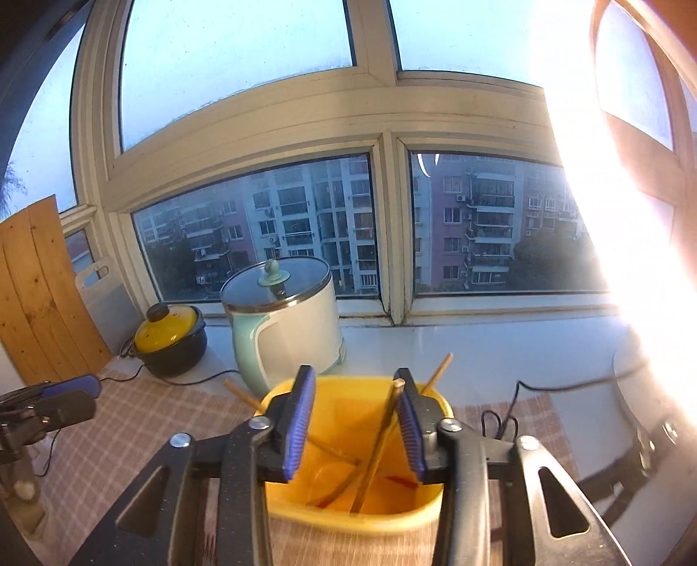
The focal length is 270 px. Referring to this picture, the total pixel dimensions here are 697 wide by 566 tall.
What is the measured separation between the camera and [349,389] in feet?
0.68

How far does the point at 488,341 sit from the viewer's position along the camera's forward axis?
0.43m

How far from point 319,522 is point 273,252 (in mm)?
499

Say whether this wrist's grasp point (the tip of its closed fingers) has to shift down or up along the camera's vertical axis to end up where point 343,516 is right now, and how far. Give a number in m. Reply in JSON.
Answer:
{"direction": "down", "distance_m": 0.080}

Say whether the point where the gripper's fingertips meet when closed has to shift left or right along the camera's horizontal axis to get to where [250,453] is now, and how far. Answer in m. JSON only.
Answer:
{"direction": "left", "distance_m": 0.030}

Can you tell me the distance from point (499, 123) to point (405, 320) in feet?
1.29

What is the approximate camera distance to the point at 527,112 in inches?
10.63

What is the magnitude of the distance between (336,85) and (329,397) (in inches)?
16.26

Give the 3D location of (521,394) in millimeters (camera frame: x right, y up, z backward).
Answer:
(245, -132, -314)

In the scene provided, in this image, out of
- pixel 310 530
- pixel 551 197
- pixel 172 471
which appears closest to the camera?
pixel 172 471

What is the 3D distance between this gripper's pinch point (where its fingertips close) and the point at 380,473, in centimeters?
19.1

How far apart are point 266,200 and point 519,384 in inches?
21.39

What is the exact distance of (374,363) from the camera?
42.4cm

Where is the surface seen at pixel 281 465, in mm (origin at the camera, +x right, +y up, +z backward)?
(-19, -45, -63)

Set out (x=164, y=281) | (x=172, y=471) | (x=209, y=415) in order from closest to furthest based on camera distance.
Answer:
(x=172, y=471)
(x=209, y=415)
(x=164, y=281)

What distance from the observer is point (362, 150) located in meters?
0.39

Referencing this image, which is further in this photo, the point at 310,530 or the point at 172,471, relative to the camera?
the point at 310,530

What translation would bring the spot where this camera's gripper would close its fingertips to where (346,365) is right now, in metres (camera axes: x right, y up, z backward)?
(-0.009, -0.065, -0.296)

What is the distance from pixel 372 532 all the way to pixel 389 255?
413 millimetres

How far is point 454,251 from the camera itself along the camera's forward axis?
477 mm

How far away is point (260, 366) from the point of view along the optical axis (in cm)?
30.1

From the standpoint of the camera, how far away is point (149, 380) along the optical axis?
0.41 meters

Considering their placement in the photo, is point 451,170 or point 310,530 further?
point 451,170

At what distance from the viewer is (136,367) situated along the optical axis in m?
0.44

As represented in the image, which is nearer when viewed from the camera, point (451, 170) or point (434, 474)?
point (434, 474)

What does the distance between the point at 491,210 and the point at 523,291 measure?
0.652 ft

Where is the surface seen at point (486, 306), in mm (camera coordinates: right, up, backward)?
(272, -8, -489)
